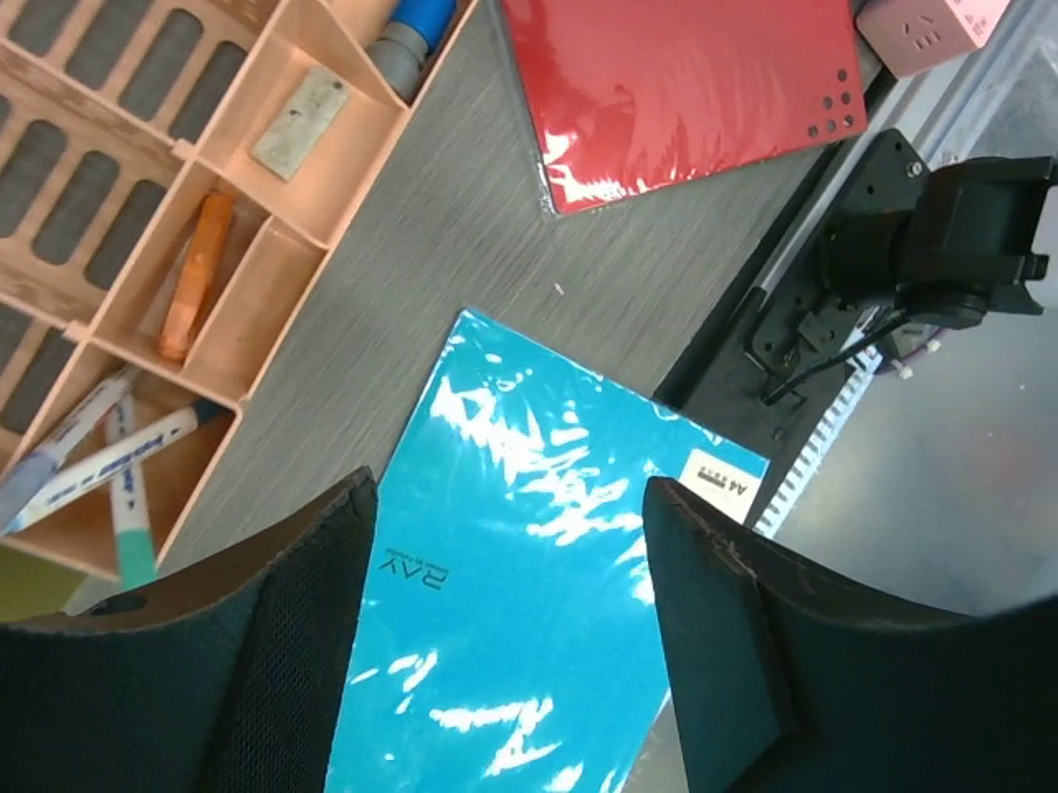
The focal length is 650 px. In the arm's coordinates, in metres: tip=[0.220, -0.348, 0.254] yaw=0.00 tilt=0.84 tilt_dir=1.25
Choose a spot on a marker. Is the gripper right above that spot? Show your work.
Marker: pixel (38, 466)
Going straight down, the gripper lands at: (381, 395)
Error right in the picture ≈ -0.139 m
Error up in the picture ≈ -0.016 m
Picture right, in the arm's axes = (cos(yaw), sin(yaw)) = (cos(0.00), sin(0.00)) = (1.000, 0.000)
Picture up, in the arm's axes = (-sin(yaw), cos(yaw)) = (0.000, 1.000)
Move = error right × picture right + error up × picture up = -0.139 × (1.000, 0.000) + (-0.016) × (0.000, 1.000) = (-0.139, -0.016) m
Goal = tip + move = (0.220, -0.348) + (-0.139, -0.016) = (0.081, -0.364) m
Length of the move = √((-0.139)² + (-0.016)²) = 0.140 m
Lined up (within 0.02 m)? 0.140 ≥ 0.02, so no
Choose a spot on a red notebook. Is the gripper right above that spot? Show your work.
Red notebook: pixel (655, 94)
Going straight down, the gripper lands at: (381, 395)
Error right in the picture ≈ 0.169 m
Error up in the picture ≈ 0.184 m
Picture right, in the arm's axes = (cos(yaw), sin(yaw)) = (cos(0.00), sin(0.00)) = (1.000, 0.000)
Picture up, in the arm's axes = (-sin(yaw), cos(yaw)) = (0.000, 1.000)
Move = error right × picture right + error up × picture up = 0.169 × (1.000, 0.000) + 0.184 × (0.000, 1.000) = (0.169, 0.184) m
Goal = tip + move = (0.220, -0.348) + (0.169, 0.184) = (0.389, -0.164) m
Length of the move = √(0.169² + 0.184²) = 0.250 m
Lined up (within 0.02 m)? 0.250 ≥ 0.02, so no
